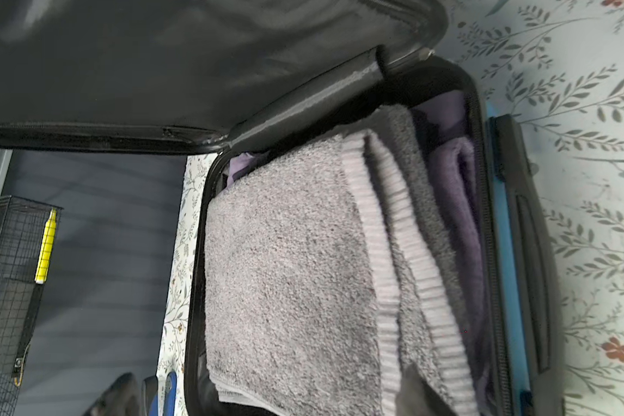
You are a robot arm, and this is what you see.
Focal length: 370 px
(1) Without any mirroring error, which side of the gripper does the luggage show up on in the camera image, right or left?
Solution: Left.
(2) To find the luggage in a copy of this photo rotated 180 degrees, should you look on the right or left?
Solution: Right.
